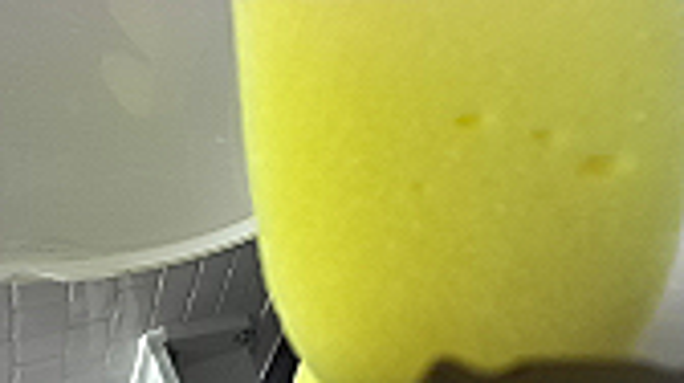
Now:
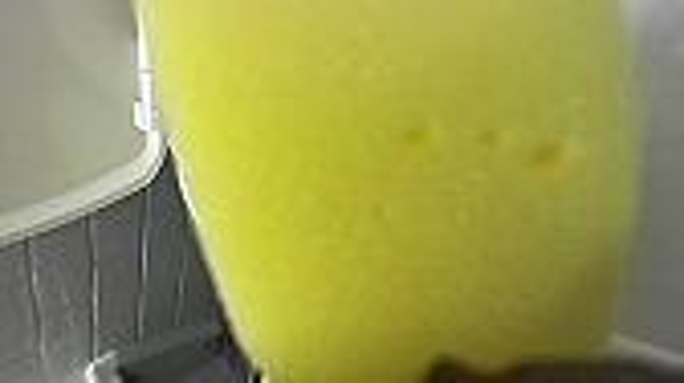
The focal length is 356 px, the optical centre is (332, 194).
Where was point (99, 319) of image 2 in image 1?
[159, 300]
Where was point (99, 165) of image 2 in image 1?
[230, 216]
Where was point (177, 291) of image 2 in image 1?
[221, 286]
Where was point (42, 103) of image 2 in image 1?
[205, 174]
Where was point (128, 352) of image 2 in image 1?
[173, 330]
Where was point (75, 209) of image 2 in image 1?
[211, 246]
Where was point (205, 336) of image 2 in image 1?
[235, 328]
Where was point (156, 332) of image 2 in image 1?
[198, 317]
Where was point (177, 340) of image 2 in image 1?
[212, 327]
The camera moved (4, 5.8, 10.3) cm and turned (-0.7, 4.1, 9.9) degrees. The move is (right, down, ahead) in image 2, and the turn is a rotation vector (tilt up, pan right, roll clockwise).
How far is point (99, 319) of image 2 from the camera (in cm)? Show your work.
Same point in image 1: (159, 300)
Lens distortion: small
Corrected for the turn = (159, 300) rotated by (0.7, -4.1, -9.9) degrees = (149, 330)
Parallax in x = 149 − 99 = 50 px
Pixels from centre = 149 − 332 = -183 px
Depth = (focal length × move right − pixels from centre × move ahead) ÷ parallax = (356 × 4 − (-183) × 10.3) ÷ 50 = (1424 − (-1884.9)) ÷ 50 = 3308.9 ÷ 50 = 66.2 cm
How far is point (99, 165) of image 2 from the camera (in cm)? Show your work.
Same point in image 1: (230, 216)
Lens distortion: small
Corrected for the turn = (230, 216) rotated by (0.7, -4.1, -9.9) degrees = (207, 232)
Parallax in x = 207 − 99 = 108 px
Pixels from centre = 207 − 332 = -125 px
Depth = (focal length × move right − pixels from centre × move ahead) ÷ parallax = (356 × 4 − (-125) × 10.3) ÷ 108 = (1424 − (-1287.5)) ÷ 108 = 2711.5 ÷ 108 = 25.1 cm
